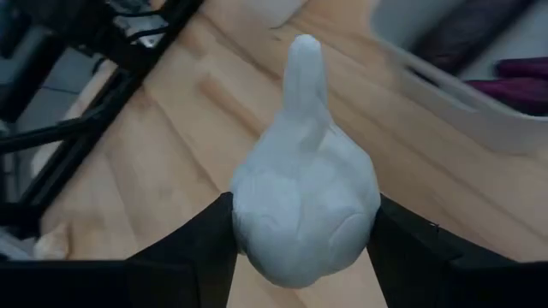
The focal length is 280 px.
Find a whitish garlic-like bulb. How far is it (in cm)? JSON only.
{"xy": [302, 209], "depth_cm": 8.2}
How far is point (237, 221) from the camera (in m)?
0.089
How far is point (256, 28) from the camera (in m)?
0.385
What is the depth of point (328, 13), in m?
0.327
